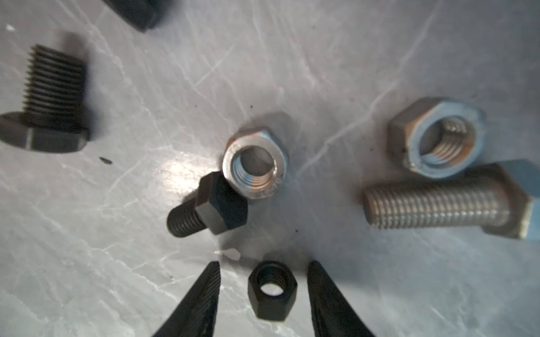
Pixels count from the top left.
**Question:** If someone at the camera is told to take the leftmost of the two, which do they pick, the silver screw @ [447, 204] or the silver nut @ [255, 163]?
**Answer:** the silver nut

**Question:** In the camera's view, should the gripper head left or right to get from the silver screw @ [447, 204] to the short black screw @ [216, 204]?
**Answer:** left

